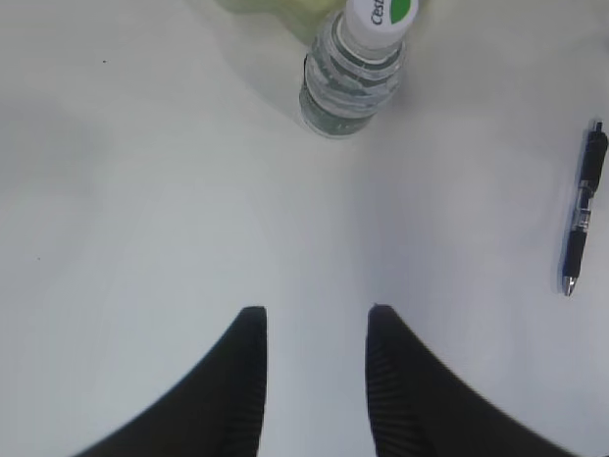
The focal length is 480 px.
[request] Give me the depth of point (432,442). [m]
[reply] 0.066
[request] I need to know if the white table @ (140,191) is closer than 0.5 m to the camera. (yes/no)
[reply] Yes.
[request] Ranking point (137,45) and point (219,408) by distance from the camera, which comes out farther?
[reply] point (137,45)
[request] What's the 3D distance the white table @ (140,191) to point (108,283) in m?
[reply] 0.076
[request] camera to point (108,283) distance pls
[m]
[reply] 0.383
[request] Estimate the distance from the camera to point (199,195). [m]
[reply] 0.388
[request] point (175,430) vs point (596,13), which is further away
[reply] point (596,13)
[request] what is distance between point (175,430) and point (199,195)
[m]
[reply] 0.329
